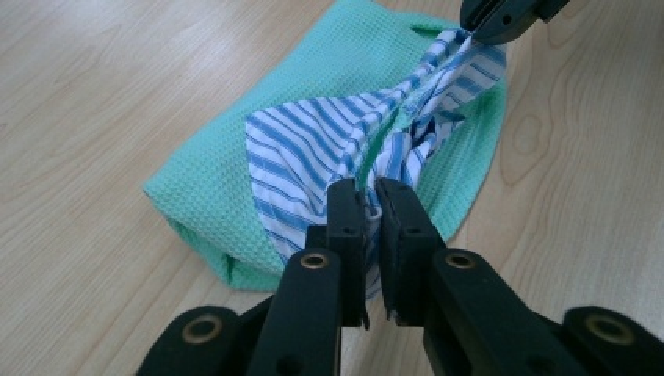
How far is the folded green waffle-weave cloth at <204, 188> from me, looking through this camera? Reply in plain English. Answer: The camera is separated from the folded green waffle-weave cloth at <204, 188> by 137 millimeters.
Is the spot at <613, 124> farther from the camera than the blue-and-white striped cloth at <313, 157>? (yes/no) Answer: yes
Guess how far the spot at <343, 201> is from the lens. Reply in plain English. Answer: The spot at <343, 201> is at a depth of 88 millimeters.
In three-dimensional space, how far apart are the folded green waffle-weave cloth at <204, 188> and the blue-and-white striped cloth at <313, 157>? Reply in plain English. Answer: The straight-line distance between the folded green waffle-weave cloth at <204, 188> and the blue-and-white striped cloth at <313, 157> is 46 millimeters.
